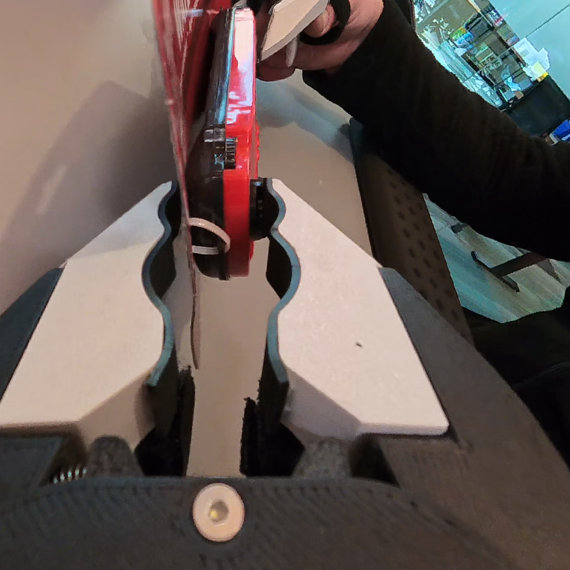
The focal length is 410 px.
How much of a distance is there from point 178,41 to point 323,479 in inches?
4.49

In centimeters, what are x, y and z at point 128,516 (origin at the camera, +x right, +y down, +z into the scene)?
(-1.9, 2.7, 5.1)

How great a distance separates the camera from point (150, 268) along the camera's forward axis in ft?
0.30

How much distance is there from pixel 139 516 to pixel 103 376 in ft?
0.08

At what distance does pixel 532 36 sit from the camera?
3658 millimetres

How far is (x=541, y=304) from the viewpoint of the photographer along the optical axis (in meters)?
3.69

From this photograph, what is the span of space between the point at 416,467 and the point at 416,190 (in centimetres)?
43.3

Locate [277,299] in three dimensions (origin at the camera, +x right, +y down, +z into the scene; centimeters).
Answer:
(-0.7, 0.7, 26.4)

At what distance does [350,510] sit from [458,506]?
1.6cm

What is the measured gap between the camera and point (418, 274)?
0.37 m

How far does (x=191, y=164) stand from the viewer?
12.2cm

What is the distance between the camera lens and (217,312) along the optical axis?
0.23m

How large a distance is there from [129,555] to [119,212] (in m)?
0.18

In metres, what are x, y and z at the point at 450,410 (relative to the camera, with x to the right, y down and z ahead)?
(0.024, 0.018, 0.072)

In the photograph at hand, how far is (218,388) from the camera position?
0.677 ft

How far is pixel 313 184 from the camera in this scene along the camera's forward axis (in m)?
0.36

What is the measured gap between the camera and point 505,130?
438 mm
